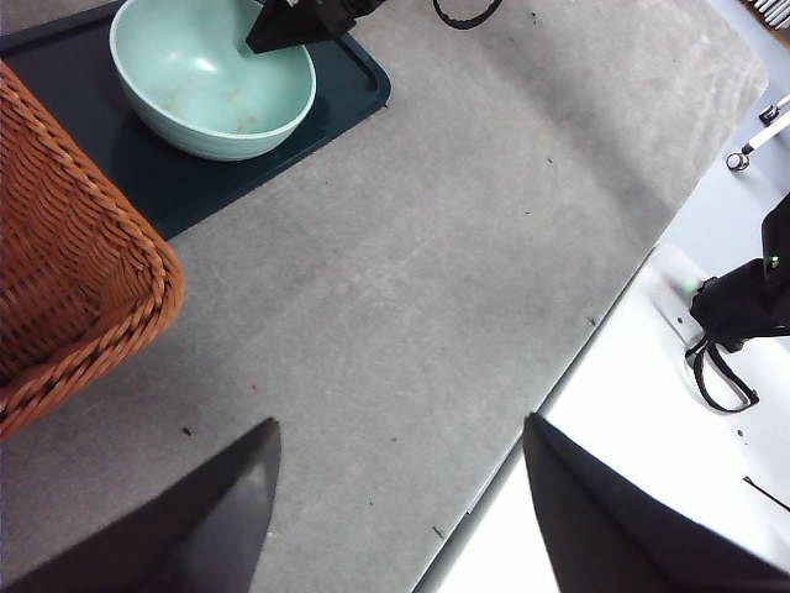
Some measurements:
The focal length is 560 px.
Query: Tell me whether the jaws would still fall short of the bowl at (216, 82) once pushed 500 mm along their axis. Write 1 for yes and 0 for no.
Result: 0
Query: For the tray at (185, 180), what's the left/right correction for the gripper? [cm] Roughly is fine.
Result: 14 cm to the left
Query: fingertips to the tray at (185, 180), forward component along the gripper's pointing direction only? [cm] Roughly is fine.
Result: 26 cm
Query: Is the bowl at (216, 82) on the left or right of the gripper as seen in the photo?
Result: left
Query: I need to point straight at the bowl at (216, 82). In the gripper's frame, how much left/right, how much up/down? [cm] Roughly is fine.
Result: 13 cm to the left; 7 cm up
